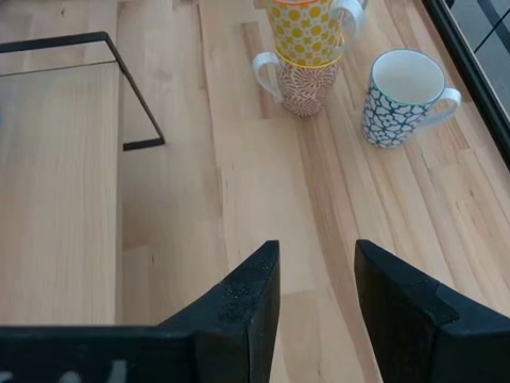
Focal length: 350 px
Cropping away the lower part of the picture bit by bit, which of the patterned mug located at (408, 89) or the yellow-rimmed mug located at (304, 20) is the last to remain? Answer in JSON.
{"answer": "the yellow-rimmed mug"}
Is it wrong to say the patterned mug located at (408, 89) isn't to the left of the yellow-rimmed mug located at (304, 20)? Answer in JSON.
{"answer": "no"}
